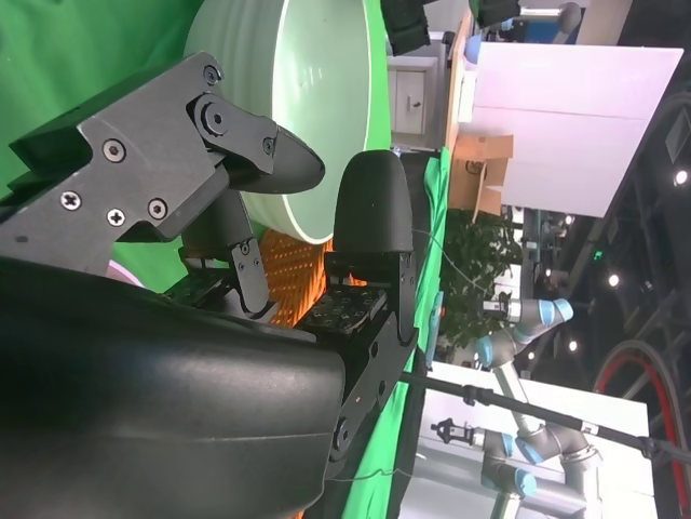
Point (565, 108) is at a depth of 223.2 cm.
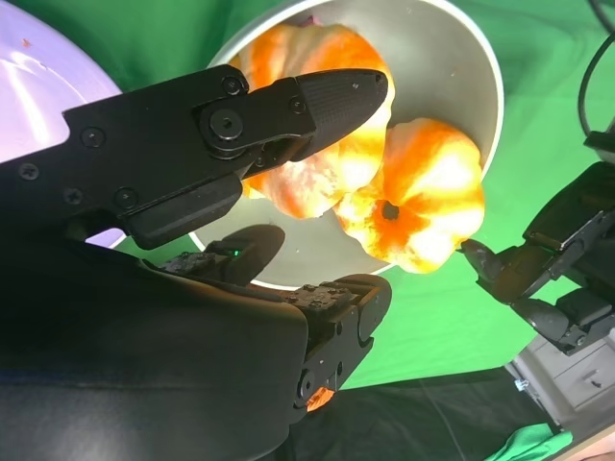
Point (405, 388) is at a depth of 103.5 cm.
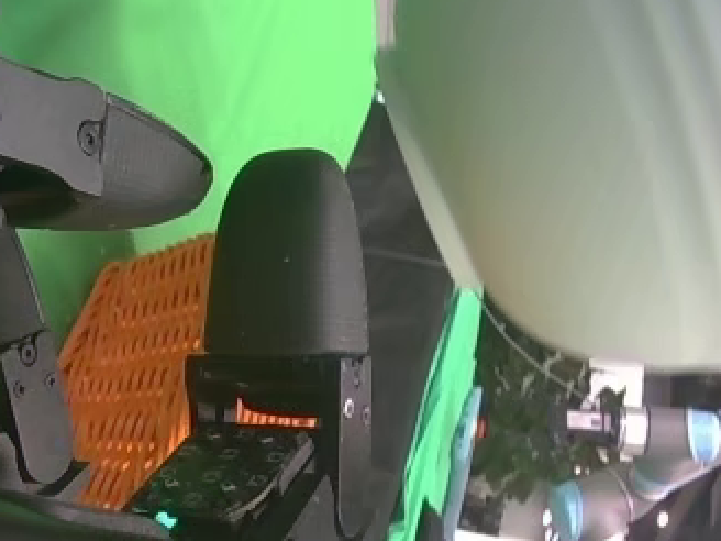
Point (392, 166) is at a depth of 130.3 cm.
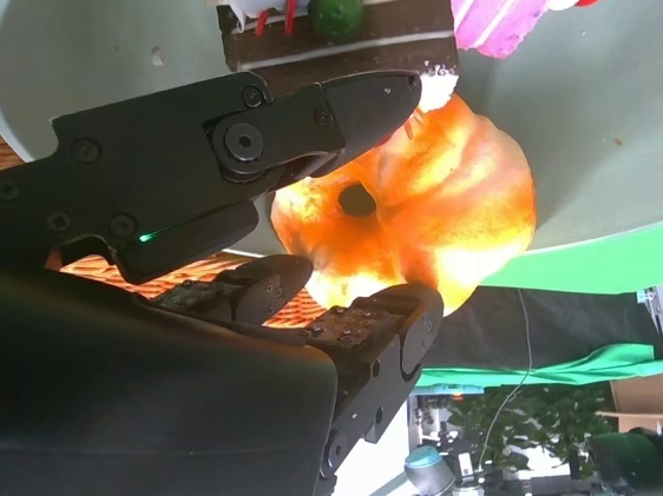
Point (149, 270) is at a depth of 7.6 cm.
